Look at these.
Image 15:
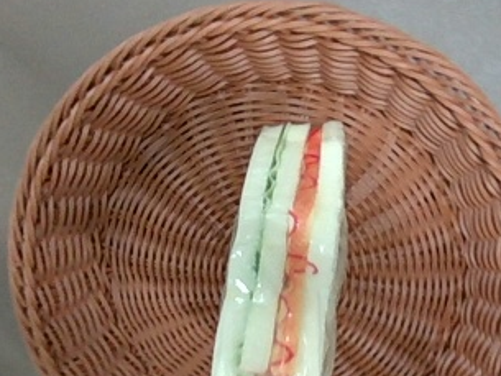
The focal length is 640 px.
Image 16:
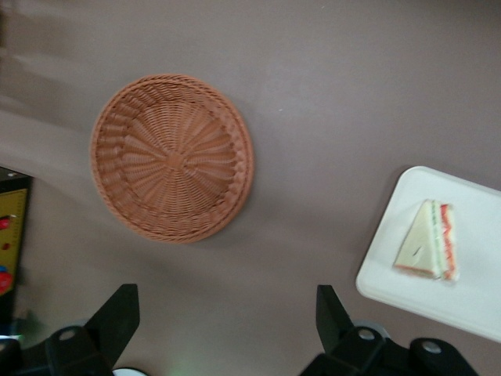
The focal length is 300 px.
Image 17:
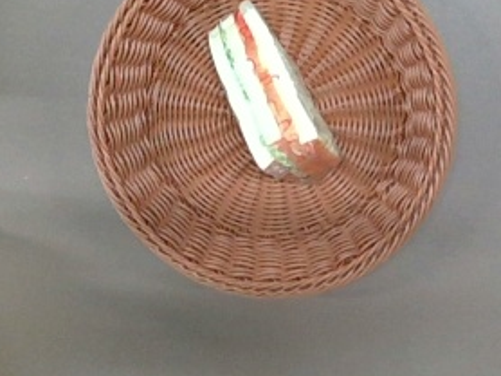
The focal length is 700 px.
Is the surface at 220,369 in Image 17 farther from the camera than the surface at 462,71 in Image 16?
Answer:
Yep.
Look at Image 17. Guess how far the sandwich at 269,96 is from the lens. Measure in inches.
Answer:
19.9 in.
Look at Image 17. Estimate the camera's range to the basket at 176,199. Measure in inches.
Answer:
24.3 in.
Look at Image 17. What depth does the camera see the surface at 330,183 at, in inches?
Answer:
23.9 in.
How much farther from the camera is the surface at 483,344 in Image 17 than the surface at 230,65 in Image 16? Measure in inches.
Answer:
3.6 in.
